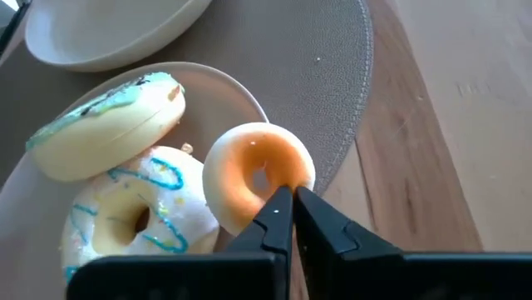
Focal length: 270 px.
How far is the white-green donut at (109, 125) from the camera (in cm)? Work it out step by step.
True span ≈ 3.5 cm
Opposite edges: (94, 98), (126, 160)
Apparent span = √((126 - 94)² + (160 - 98)²) = 70 px
Distance from the camera = focal length · true span / apparent span = 270 · 3.5 / 70 = 13.5 cm
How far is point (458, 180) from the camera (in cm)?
13.2
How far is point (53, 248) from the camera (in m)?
0.174
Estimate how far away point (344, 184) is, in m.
0.145
